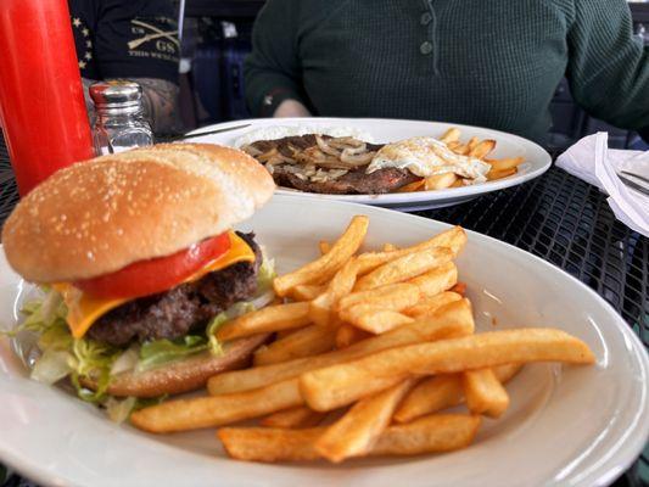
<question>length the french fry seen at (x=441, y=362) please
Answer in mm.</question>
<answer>Looks like 110 mm.</answer>
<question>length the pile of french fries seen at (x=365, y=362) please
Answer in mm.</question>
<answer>Looks like 184 mm.</answer>
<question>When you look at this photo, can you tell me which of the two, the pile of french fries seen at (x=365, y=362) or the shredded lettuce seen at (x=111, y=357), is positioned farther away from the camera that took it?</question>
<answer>The farther one is the shredded lettuce.</answer>
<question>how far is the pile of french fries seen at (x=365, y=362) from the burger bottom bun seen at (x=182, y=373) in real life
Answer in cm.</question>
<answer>They're about 9.4 cm apart.</answer>
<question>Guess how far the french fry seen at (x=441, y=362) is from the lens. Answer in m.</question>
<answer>That's 0.301 m.</answer>
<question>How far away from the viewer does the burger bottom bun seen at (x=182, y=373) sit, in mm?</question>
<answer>Roughly 349 mm.</answer>
